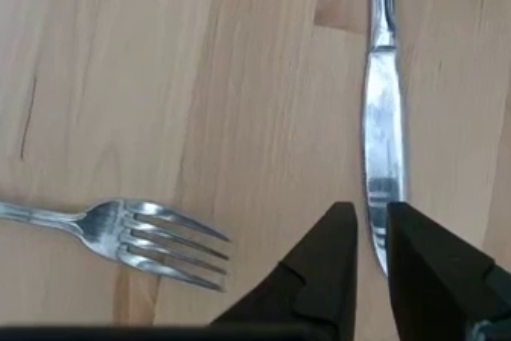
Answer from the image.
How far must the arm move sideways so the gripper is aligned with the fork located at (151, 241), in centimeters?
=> 8.5 centimeters to the left
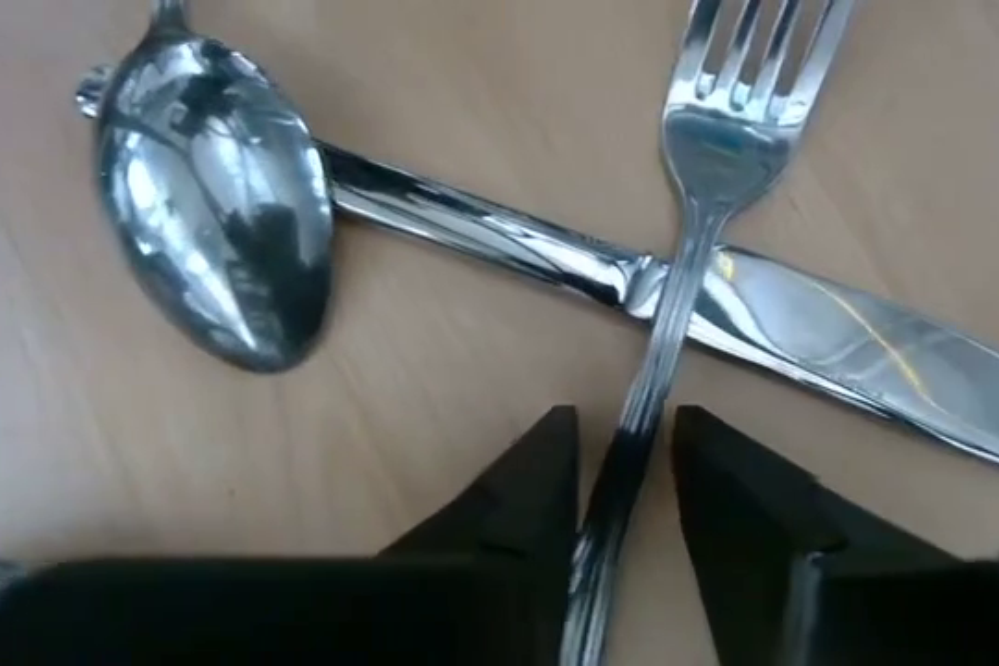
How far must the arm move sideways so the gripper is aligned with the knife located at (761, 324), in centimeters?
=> 2.1 centimeters to the right
